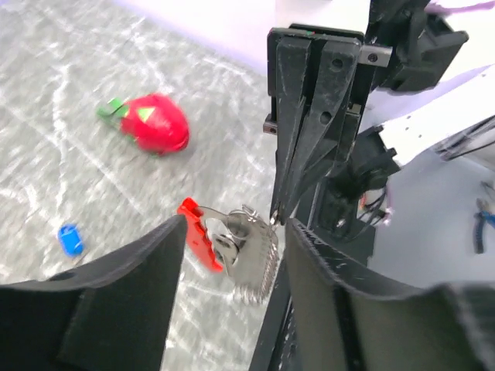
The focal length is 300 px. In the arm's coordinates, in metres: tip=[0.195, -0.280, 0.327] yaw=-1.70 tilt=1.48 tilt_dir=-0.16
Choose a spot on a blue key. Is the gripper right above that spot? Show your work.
Blue key: pixel (69, 237)
Spot straight below the gripper: (179, 327)
Gap right in the picture: about -0.165 m
Gap up in the picture: about 0.104 m
Picture right, in the arm's axes = (cos(yaw), sin(yaw)) = (cos(-1.70), sin(-1.70)) = (-0.129, -0.992)
Picture up, in the arm's axes = (-sin(yaw), cos(yaw)) = (0.992, -0.129)
Move = gap right * picture right + gap up * picture up = -0.165 * (-0.129, -0.992) + 0.104 * (0.992, -0.129) = (0.124, 0.150) m
Goal = tip + move = (0.195, -0.280) + (0.124, 0.150) = (0.319, -0.130) m
Distance to move = sqrt(0.124^2 + 0.150^2) = 0.195 m
Lined up (within 0.02 m)? 0.195 >= 0.02, so no
